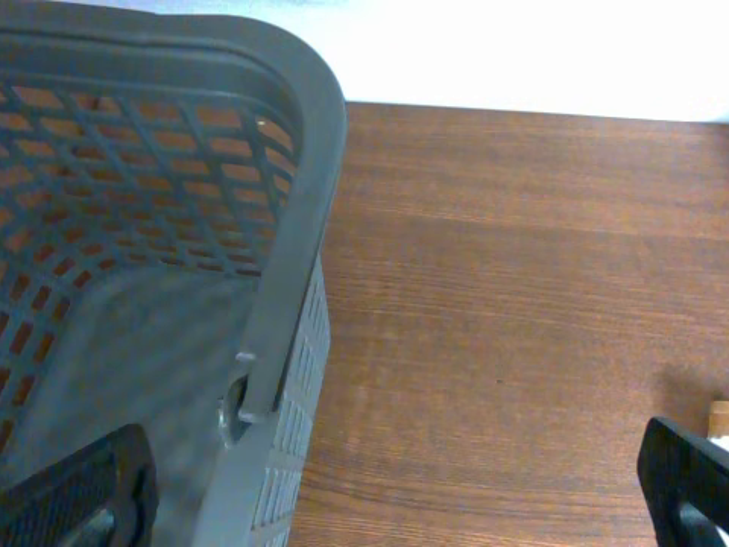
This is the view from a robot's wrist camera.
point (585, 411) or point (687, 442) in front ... point (687, 442)
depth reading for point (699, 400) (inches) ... 15.8
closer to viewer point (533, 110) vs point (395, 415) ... point (395, 415)
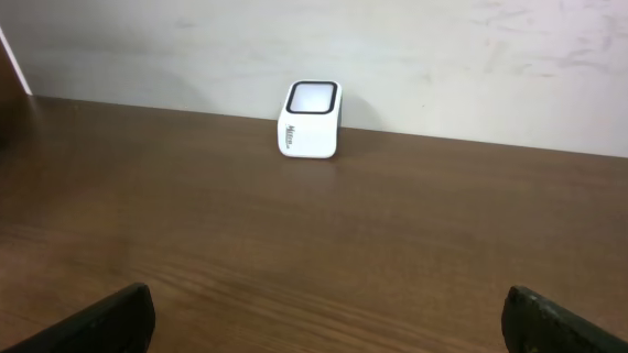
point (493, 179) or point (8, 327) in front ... point (8, 327)
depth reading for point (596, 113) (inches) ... 19.6
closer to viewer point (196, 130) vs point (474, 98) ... point (474, 98)
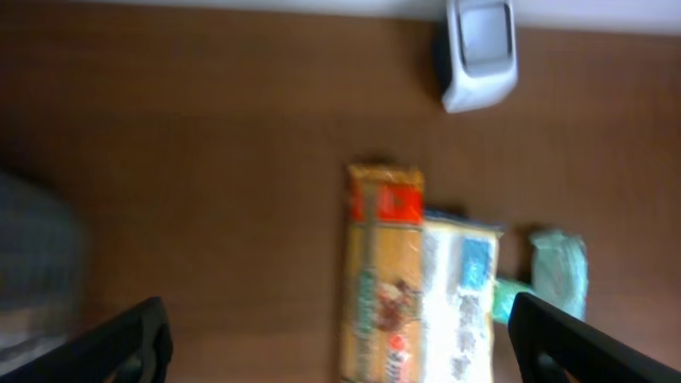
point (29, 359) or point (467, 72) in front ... point (29, 359)
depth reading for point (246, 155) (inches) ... 17.3
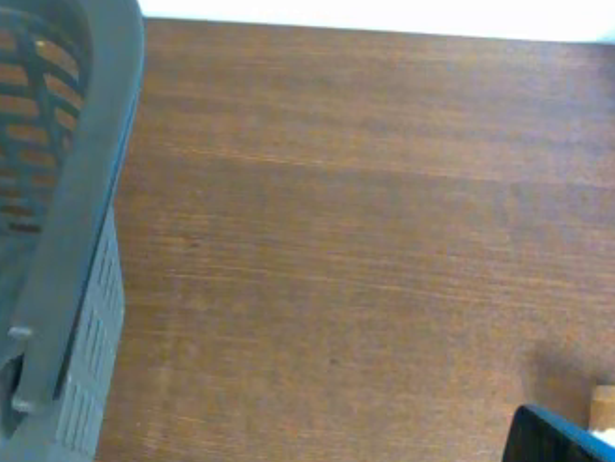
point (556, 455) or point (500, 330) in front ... point (556, 455)
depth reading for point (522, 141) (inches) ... 21.3
